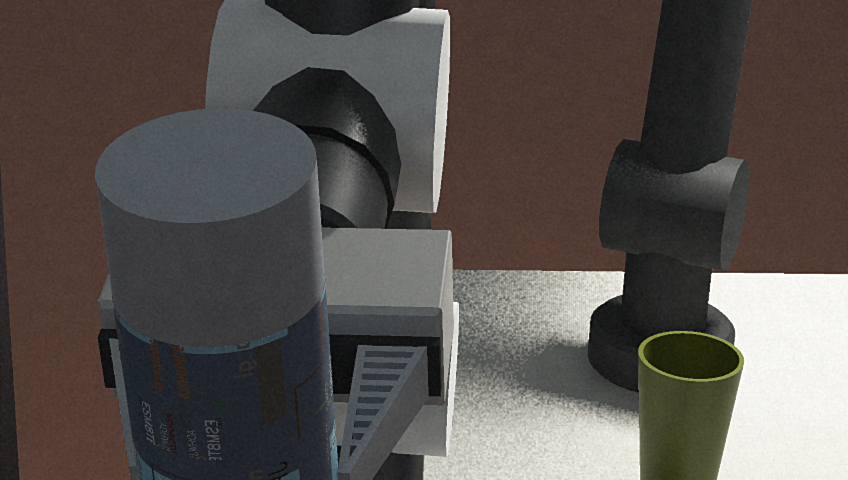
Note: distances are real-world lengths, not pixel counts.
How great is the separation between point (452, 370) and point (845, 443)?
417 millimetres

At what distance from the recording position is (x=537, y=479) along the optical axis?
125.5 centimetres

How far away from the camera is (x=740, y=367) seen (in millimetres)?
1186

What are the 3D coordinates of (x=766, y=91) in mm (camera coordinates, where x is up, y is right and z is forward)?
(325, 750, 4207)

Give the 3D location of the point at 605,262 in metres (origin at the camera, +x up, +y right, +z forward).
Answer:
(-0.040, 0.320, 3.385)

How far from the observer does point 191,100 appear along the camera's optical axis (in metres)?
4.029

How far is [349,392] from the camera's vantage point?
0.638 m

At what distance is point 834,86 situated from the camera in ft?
13.949

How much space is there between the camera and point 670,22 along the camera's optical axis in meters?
1.312

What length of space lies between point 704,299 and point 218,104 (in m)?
0.687

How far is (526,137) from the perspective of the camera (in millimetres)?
3909

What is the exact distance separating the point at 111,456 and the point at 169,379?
226.0 centimetres

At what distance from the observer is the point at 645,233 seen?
1.326 metres

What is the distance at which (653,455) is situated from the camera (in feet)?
3.961

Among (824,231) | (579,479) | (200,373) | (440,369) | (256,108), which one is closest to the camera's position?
(200,373)

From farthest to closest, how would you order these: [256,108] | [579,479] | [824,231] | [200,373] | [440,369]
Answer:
[824,231]
[579,479]
[256,108]
[440,369]
[200,373]

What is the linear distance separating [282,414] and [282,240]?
5.6cm

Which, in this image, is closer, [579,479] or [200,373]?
[200,373]

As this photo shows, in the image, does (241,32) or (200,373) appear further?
(241,32)

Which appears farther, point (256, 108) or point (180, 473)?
point (256, 108)

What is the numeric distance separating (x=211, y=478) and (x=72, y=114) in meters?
3.467

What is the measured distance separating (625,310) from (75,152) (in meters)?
2.523

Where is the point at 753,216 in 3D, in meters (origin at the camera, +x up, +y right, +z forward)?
(0.044, 0.616, 3.591)
